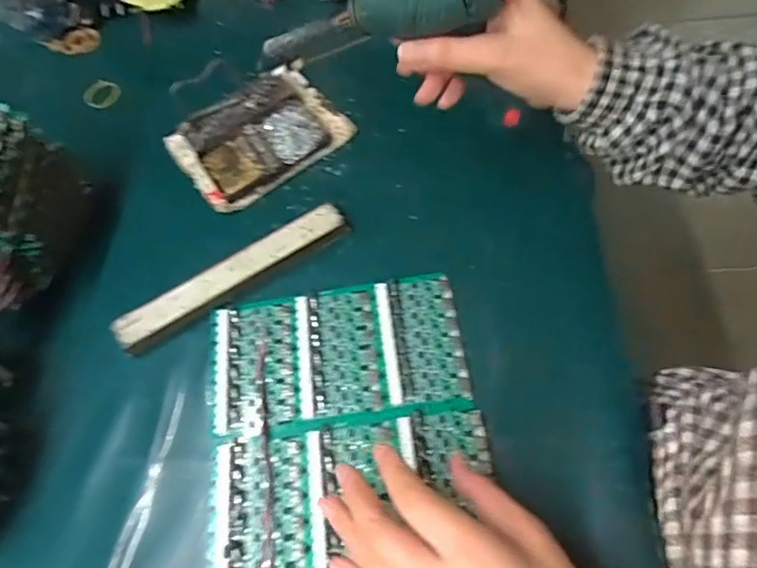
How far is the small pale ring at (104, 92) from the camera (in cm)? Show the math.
Edges: (82, 94), (121, 94)
Real size ≈ 4.1 cm
Apparent size = 121 - 82 = 39 px
Focal length ≈ 550 px
Distance = focal length × real size / apparent size = 550 × 4.1 / 39 = 57.8 cm
